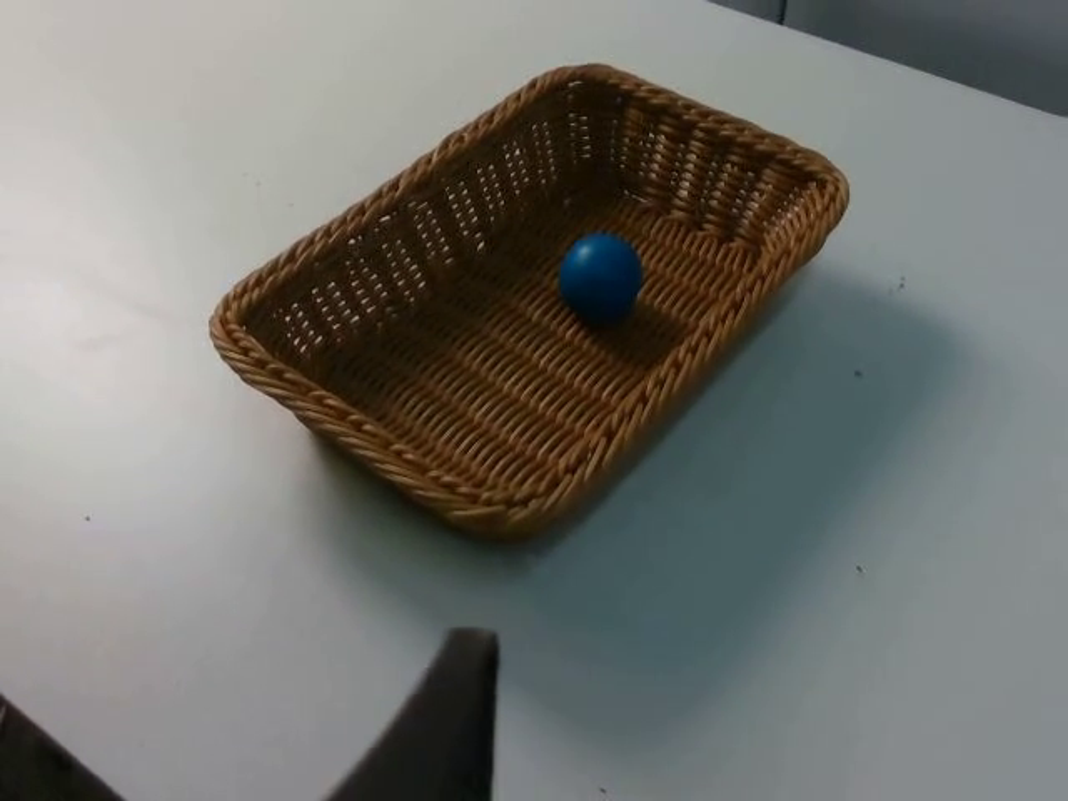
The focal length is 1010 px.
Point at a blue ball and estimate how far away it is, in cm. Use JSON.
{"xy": [603, 266], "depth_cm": 51.6}
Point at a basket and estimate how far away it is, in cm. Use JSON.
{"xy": [409, 329], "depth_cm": 54.2}
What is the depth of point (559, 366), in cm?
52.5
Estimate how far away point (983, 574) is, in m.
0.454
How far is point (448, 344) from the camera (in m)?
0.535
